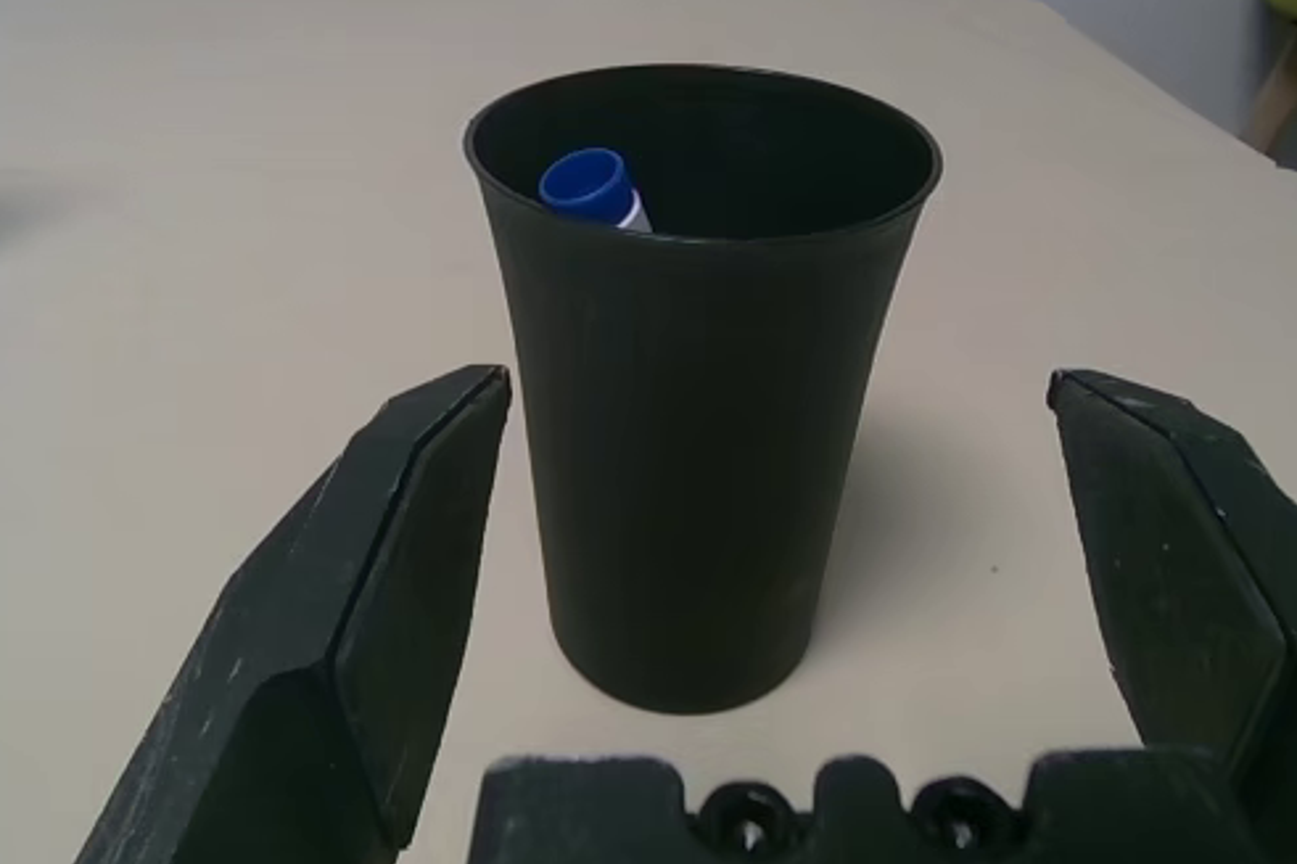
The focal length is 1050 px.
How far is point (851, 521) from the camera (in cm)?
27.3
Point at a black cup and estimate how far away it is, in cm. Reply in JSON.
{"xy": [698, 352], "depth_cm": 16.3}
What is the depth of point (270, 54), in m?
0.597
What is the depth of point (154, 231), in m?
0.401
